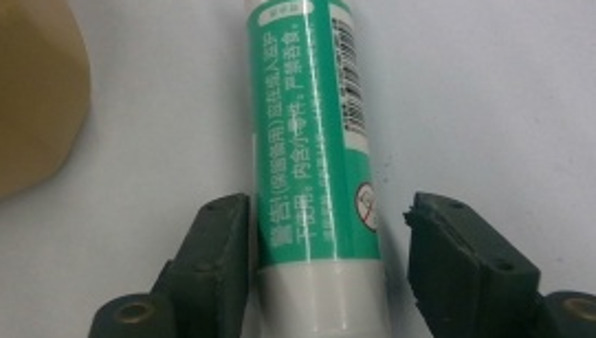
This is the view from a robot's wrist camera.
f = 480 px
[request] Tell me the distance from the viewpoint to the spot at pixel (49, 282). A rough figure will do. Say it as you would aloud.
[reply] ten centimetres
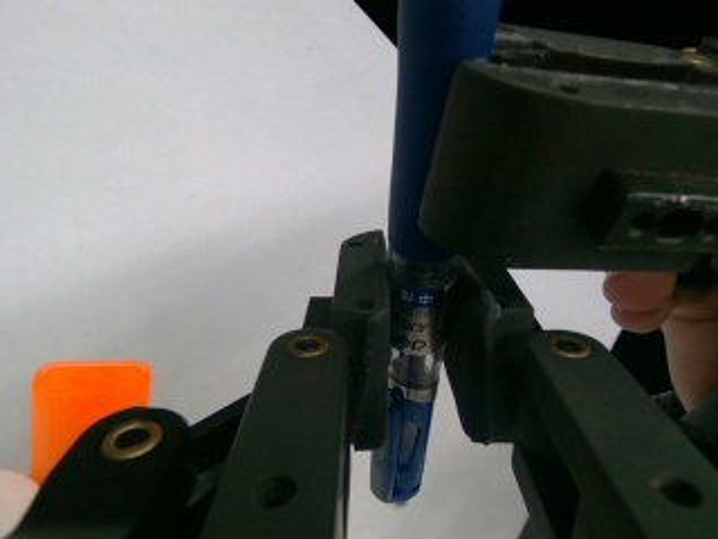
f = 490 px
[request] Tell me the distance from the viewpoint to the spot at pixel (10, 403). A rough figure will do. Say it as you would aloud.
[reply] twenty centimetres
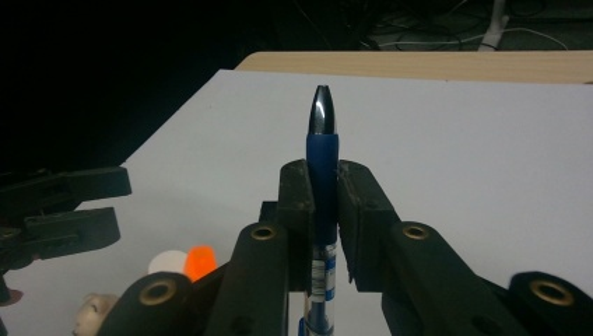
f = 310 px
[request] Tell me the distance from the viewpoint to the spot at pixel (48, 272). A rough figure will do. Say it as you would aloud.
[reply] thirty-six centimetres
